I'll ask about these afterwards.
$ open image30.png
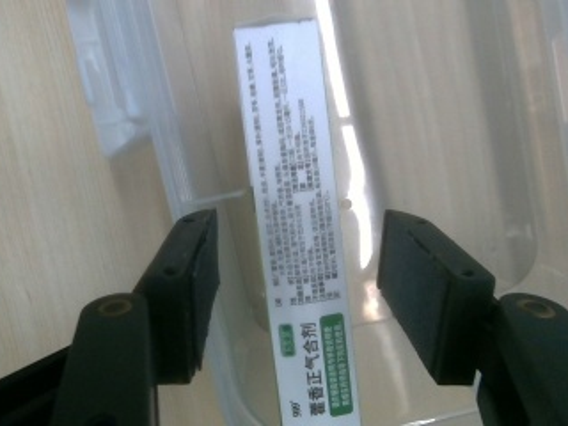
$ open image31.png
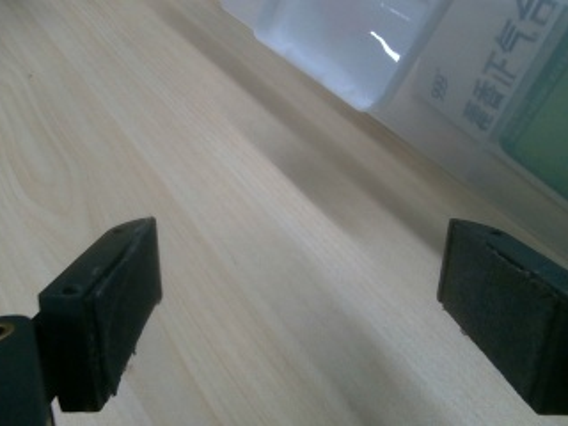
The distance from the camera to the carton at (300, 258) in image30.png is 13 centimeters.
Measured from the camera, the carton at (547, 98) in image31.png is 18 centimeters away.
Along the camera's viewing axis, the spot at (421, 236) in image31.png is 17 centimeters out.
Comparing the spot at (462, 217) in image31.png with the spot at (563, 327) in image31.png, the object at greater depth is the spot at (462, 217) in image31.png.
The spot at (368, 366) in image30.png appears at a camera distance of 24 centimeters.
